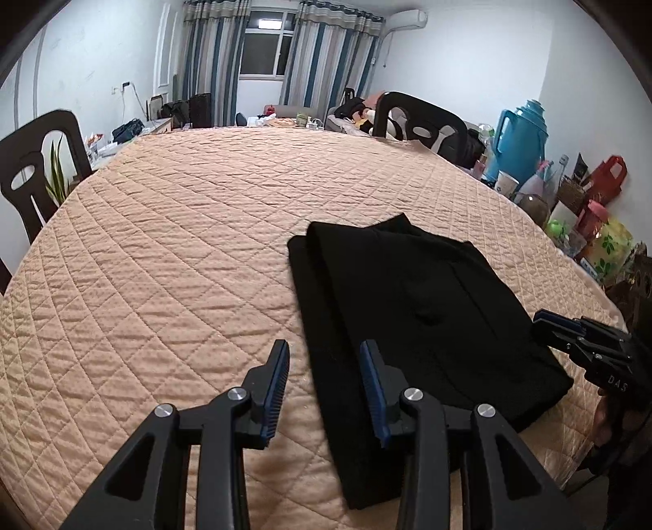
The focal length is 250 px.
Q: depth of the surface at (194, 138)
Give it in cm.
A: 44 cm from the camera.
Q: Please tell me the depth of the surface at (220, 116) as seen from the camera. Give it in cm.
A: Somewhere near 318 cm.
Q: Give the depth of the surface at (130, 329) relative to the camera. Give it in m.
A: The depth is 0.13 m.
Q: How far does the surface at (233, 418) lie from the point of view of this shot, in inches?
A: Approximately 3 in.
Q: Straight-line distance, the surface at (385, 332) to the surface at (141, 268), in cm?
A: Approximately 19 cm.
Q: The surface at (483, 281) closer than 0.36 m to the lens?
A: Yes.
